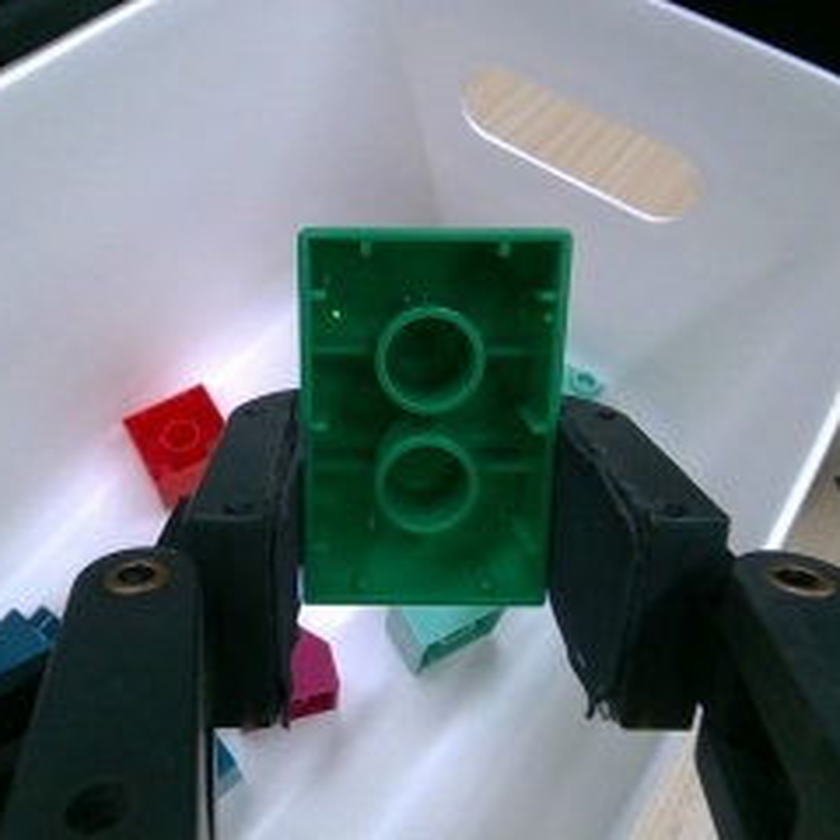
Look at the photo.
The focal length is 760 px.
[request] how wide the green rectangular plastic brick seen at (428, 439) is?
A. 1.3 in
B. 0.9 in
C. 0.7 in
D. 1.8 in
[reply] A. 1.3 in
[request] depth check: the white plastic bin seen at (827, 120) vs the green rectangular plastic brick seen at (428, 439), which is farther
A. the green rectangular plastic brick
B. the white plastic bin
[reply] B. the white plastic bin
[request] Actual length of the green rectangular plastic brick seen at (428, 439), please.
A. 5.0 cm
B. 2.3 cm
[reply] A. 5.0 cm
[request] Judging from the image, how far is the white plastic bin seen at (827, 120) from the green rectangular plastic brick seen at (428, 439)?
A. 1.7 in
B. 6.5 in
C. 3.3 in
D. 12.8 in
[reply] B. 6.5 in
